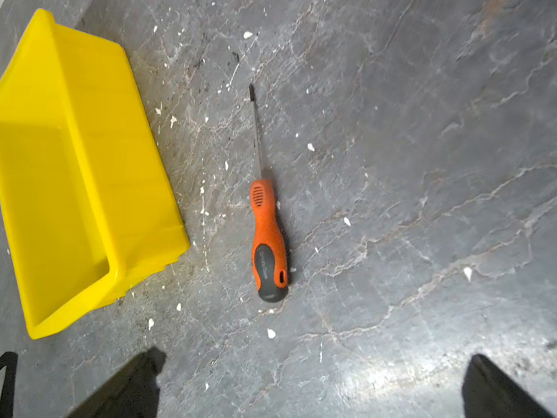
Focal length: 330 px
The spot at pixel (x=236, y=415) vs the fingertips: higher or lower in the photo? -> In the photo, the spot at pixel (x=236, y=415) appears lower than the fingertips.
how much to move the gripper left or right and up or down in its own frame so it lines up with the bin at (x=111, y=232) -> You'd move 15.0cm left and 6.2cm down.
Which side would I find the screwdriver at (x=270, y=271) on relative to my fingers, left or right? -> The answer is left.
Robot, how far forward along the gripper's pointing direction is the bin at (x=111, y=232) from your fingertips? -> 14.8cm in the pointing direction.
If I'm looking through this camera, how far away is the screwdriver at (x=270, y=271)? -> Approximately 23.7cm.
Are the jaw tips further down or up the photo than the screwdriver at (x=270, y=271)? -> The jaw tips are further down in the photo.
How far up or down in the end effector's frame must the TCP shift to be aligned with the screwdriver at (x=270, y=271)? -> You'd move 7.6cm down.
